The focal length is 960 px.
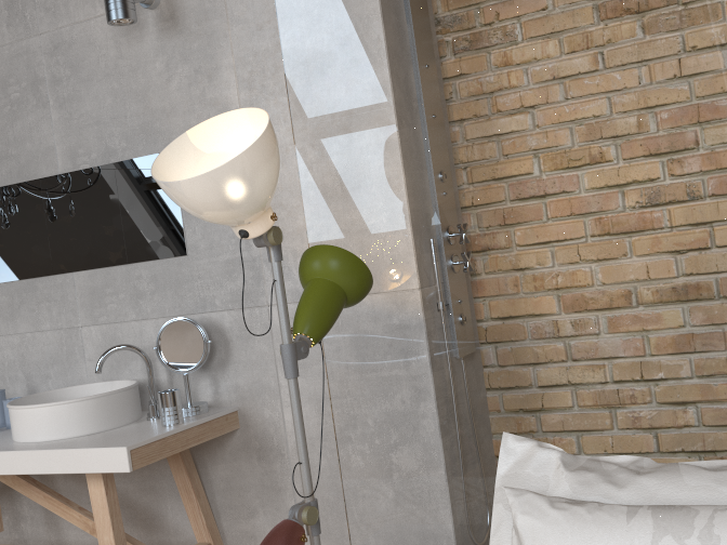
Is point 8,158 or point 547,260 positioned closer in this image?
point 547,260

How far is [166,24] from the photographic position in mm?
3389

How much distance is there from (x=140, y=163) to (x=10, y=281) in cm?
82

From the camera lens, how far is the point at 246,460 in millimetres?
3395

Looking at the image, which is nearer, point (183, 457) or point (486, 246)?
point (486, 246)

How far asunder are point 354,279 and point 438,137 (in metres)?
0.40

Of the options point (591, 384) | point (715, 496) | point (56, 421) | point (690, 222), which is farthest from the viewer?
point (56, 421)

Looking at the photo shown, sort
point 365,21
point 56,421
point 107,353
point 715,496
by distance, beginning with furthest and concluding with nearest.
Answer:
point 107,353, point 56,421, point 365,21, point 715,496

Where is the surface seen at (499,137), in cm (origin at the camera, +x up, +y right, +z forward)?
(31, 31, 219)

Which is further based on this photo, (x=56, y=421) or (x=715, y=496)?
(x=56, y=421)

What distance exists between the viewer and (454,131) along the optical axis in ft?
7.34

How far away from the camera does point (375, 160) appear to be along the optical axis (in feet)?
7.69

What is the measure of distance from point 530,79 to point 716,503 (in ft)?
3.23

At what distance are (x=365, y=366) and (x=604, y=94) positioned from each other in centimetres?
88

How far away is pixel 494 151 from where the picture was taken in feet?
7.20

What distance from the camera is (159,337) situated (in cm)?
336

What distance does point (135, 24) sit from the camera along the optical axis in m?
3.45

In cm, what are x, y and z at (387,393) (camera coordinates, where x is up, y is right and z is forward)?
(-30, 6, 239)

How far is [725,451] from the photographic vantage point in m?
2.02

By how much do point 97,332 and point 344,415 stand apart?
1.55 metres

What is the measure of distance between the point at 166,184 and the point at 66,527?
243 cm

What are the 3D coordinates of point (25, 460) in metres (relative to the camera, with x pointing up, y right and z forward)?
(-0.59, -1.07, 3.09)

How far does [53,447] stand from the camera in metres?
3.08
